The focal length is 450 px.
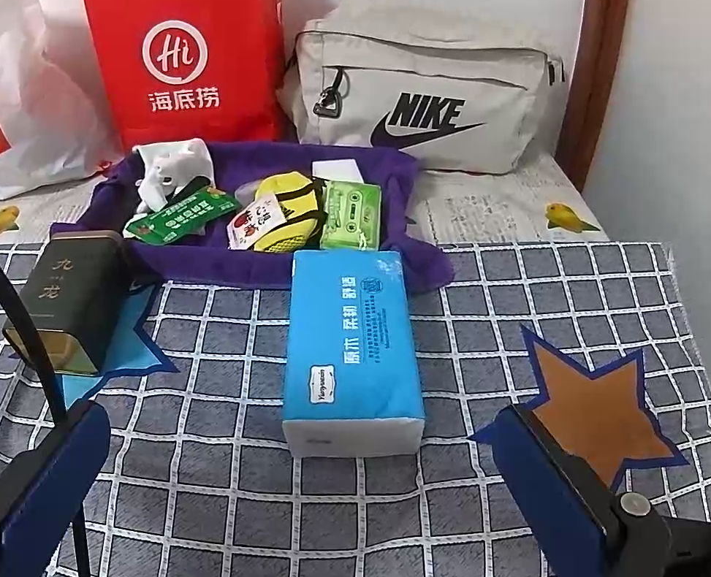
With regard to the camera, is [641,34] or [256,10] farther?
[641,34]

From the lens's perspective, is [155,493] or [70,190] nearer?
[155,493]

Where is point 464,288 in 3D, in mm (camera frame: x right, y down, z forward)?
(102, 0, 413)

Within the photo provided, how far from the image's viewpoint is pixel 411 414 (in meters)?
0.265

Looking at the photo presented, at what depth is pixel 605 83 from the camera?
1.987ft

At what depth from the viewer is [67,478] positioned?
0.075 m

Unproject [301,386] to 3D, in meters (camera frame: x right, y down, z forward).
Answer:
(-0.033, 0.061, 0.273)

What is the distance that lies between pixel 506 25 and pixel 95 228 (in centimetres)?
65.1

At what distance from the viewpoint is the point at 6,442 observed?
0.874ft

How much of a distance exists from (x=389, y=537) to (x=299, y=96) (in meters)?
0.501

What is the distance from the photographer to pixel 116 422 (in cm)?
29.7

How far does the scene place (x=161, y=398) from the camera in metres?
0.315

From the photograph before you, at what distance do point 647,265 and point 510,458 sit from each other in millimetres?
437

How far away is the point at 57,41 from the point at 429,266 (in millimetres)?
658

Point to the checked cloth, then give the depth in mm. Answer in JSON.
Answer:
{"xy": [292, 545], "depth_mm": 252}

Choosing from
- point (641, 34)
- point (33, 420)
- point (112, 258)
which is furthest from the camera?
point (641, 34)

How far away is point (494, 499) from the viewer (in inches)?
10.51

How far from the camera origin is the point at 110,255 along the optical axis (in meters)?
0.351

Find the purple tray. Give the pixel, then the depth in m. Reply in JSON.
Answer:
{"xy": [161, 260], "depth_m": 0.388}
